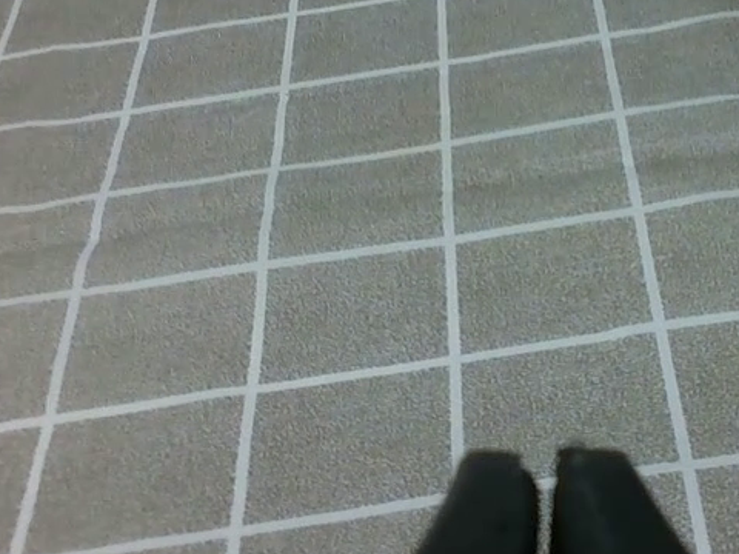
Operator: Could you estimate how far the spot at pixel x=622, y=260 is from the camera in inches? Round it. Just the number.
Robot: 13
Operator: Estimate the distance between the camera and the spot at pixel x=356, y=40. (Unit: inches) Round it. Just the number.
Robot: 17
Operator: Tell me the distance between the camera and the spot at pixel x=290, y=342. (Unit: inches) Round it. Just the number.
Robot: 13
